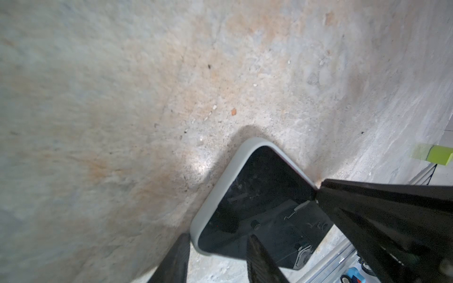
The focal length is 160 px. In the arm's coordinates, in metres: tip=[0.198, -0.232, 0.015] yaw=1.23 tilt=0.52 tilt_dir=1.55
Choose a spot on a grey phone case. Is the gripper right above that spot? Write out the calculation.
Grey phone case: pixel (213, 200)
Going straight down, the gripper lands at: (216, 241)
Gap right in the image ≈ 0.000 m
Gap up in the image ≈ 0.025 m
Image right, in the arm's axes = (cos(yaw), sin(yaw)) = (cos(1.23), sin(1.23)) = (0.334, 0.942)
Image up, in the arm's axes = (-sin(yaw), cos(yaw)) = (-0.942, 0.334)
Move = gap right × image right + gap up × image up = 0.000 × (0.334, 0.942) + 0.025 × (-0.942, 0.334) = (-0.024, 0.008) m
New position = tip + move = (0.198, -0.232) + (-0.024, 0.008) = (0.174, -0.224) m
Length of the move = √((-0.024)² + 0.008²) = 0.025 m
Lined up (within 0.02 m)? 0.025 ≥ 0.02, so no
